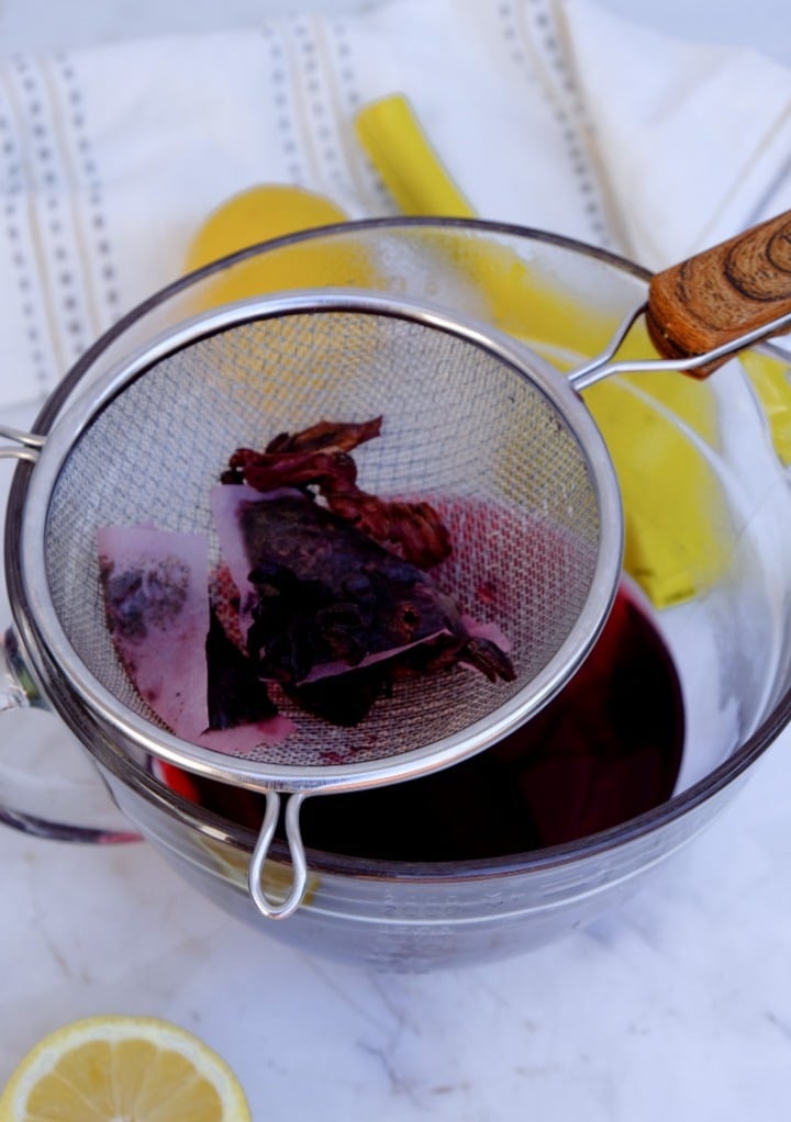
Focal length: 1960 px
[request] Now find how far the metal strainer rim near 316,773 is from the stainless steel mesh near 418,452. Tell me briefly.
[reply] They're about 151mm apart.
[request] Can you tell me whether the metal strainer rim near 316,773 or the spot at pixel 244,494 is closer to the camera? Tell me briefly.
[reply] The metal strainer rim near 316,773 is nearer.
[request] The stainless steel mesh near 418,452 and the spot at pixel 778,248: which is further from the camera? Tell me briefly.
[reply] It would be the stainless steel mesh near 418,452.
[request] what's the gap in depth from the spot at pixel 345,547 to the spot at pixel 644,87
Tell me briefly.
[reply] 142mm more distance.
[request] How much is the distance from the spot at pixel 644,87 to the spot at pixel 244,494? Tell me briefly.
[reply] That's roughly 243mm.
